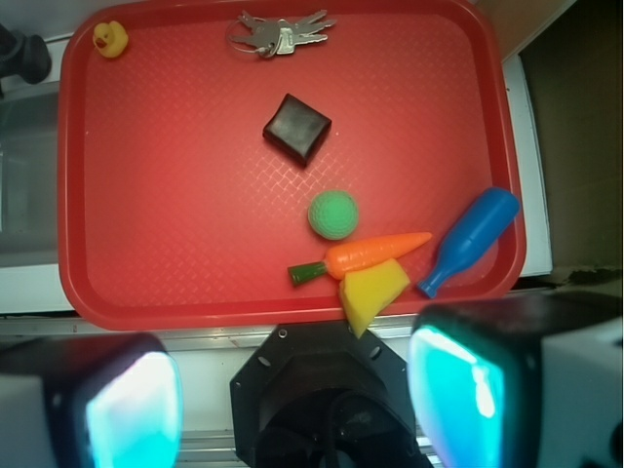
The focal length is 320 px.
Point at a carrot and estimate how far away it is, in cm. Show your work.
Location: (356, 255)
Opposite edges: (355, 241), (365, 268)
Size in pixels = sqrt((365 - 355)^2 + (268 - 241)^2) = 29 px
Physical size: about 2.5 cm
Distance from the camera = focal length * physical size / size in pixels = 320 * 2.5 / 29 = 27.6 cm
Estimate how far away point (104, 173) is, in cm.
31.4
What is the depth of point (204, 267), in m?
0.309
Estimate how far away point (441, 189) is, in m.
0.318
